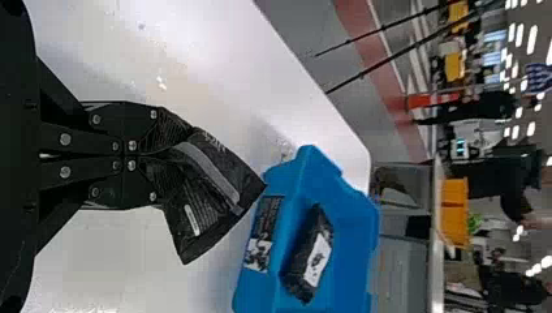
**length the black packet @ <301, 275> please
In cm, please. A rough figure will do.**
about 13 cm

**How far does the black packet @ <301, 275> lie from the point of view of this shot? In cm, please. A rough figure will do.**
about 39 cm

